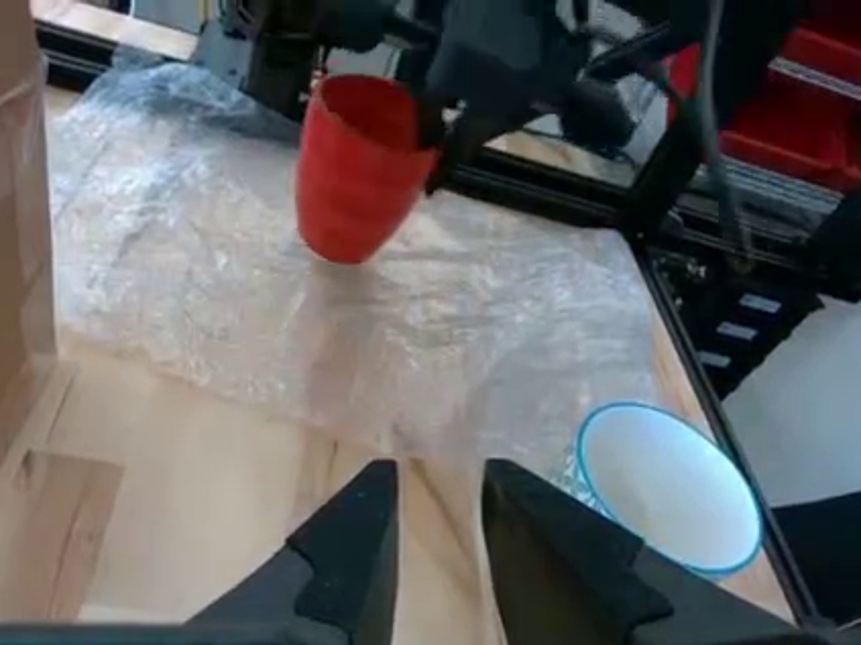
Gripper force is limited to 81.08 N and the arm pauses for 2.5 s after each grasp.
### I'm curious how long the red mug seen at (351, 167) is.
around 4.6 inches

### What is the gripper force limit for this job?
The gripper force limit is 81.08 N.

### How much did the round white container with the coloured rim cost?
The photo can't show that.

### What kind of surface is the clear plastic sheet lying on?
It is lying on a light wooden surface.

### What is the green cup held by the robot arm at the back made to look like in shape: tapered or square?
Tapered, but the cup is red, not green.

